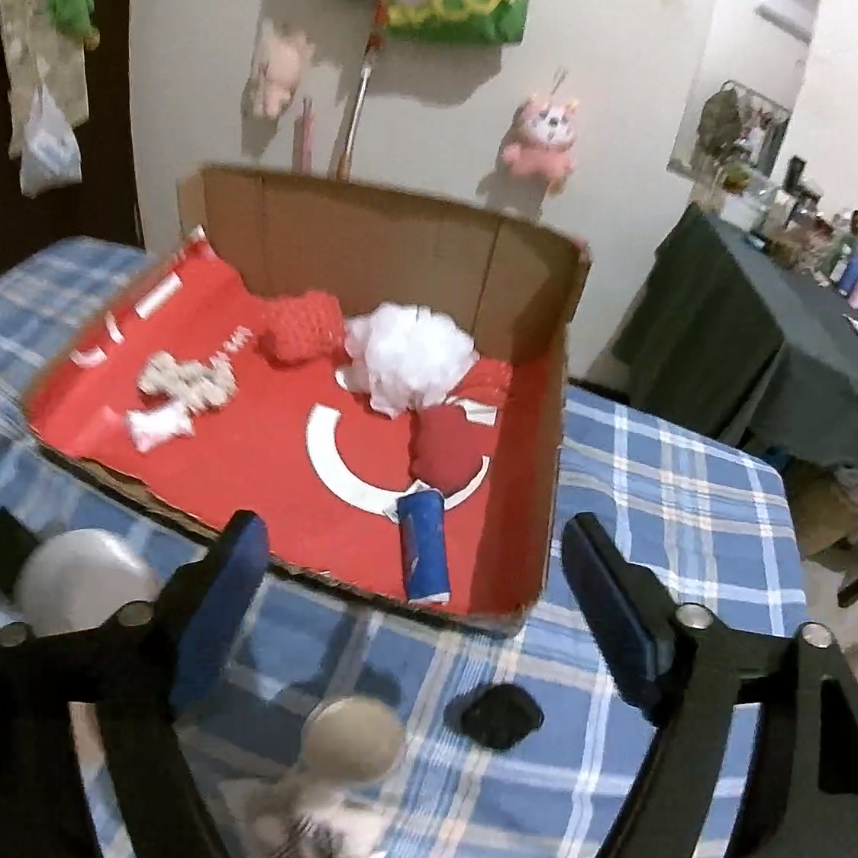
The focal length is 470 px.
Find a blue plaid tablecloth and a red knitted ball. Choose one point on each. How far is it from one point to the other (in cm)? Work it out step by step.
Blue plaid tablecloth: at (645, 519), depth ≈ 32.5 cm
Red knitted ball: at (301, 328), depth ≈ 36.3 cm
Gap in the image plane ≈ 30.6 cm
Depth gap = 36.3 − 32.5 = 3.8 cm
Straight-line distance = √(gap in the image plane² + depth gap²) = √(30.6² + 3.8²) = 30.8 cm
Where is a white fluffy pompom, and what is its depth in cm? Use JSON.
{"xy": [412, 359], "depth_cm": 34.1}
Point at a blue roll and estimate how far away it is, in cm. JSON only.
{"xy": [424, 542], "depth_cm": 27.5}
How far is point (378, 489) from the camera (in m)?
0.32
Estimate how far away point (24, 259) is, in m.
1.06
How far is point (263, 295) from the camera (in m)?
0.46
